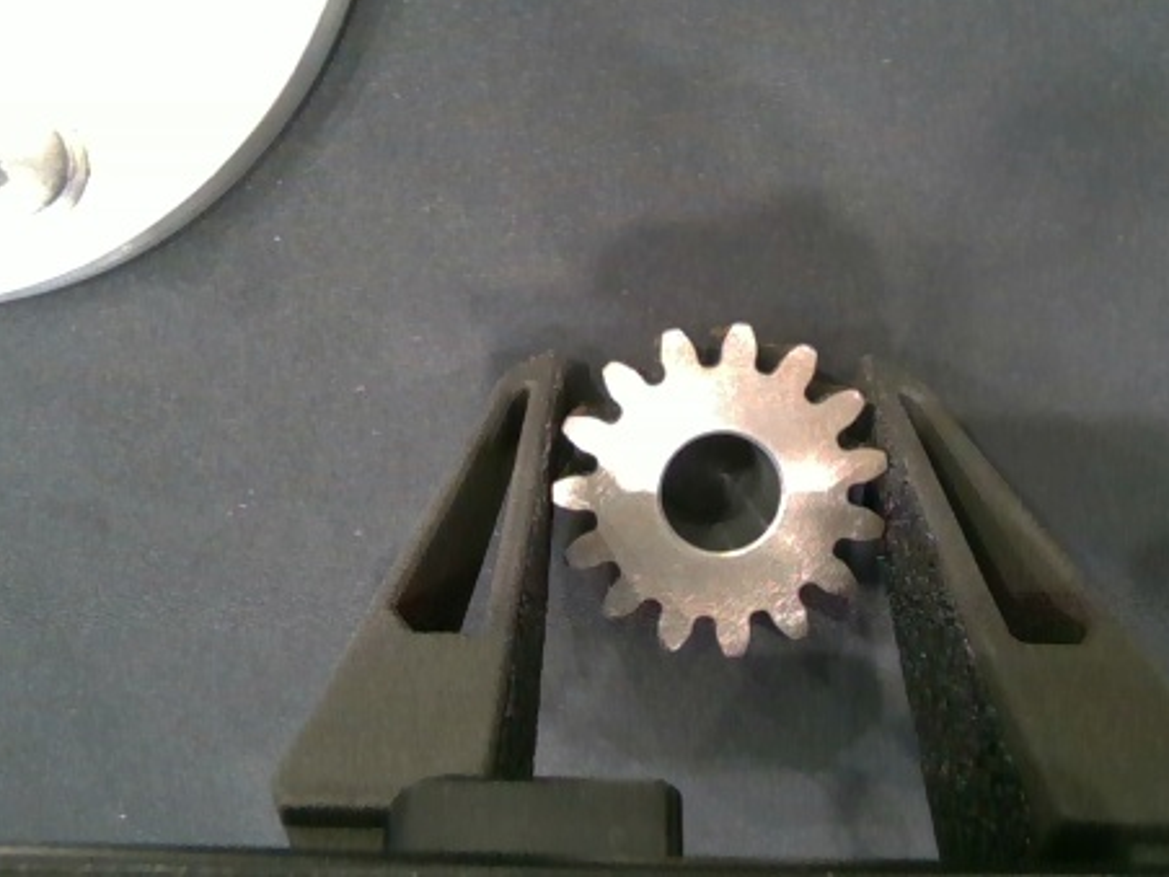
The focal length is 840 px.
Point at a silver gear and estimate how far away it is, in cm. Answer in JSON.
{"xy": [720, 399], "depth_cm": 11.3}
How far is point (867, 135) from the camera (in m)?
0.128
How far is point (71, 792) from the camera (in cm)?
13.2
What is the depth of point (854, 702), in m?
0.136
